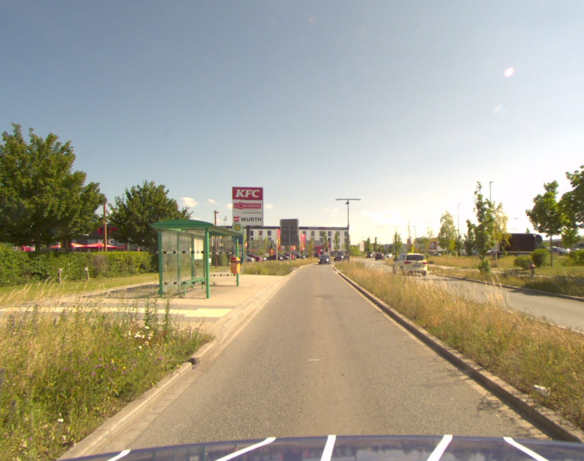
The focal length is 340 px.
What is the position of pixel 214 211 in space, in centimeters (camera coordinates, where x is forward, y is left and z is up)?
(3662, 759, 172)

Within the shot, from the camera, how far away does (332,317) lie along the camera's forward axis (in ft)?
29.8

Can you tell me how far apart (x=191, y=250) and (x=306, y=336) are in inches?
339

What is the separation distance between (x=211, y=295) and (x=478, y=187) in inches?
680

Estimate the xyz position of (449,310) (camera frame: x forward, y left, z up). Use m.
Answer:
(7.50, -3.70, -1.87)

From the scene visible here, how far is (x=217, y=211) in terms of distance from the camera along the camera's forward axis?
3658 centimetres

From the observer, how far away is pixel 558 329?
6.87 m

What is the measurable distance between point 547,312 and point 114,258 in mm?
20750

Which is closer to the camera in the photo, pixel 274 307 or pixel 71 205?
pixel 274 307

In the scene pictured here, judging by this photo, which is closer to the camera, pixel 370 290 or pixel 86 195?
pixel 370 290

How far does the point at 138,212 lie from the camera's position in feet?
83.3

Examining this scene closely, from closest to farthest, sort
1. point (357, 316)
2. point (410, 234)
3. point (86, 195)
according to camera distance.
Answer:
point (357, 316) → point (86, 195) → point (410, 234)

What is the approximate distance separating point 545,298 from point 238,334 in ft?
39.5

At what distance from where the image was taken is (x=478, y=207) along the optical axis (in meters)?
20.5

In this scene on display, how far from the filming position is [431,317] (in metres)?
6.60

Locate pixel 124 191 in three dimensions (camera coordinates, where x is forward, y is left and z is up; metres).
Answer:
(25.94, 11.40, 2.58)

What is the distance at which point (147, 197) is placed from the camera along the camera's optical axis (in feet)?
83.2

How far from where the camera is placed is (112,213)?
80.4ft

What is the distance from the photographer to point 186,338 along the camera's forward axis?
5840 millimetres

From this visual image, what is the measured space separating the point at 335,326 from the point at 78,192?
13.1 m

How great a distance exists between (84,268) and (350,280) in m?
13.6

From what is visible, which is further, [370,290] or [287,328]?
[370,290]

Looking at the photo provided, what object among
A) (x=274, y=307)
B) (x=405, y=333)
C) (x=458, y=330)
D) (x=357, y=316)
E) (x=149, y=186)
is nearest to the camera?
(x=458, y=330)
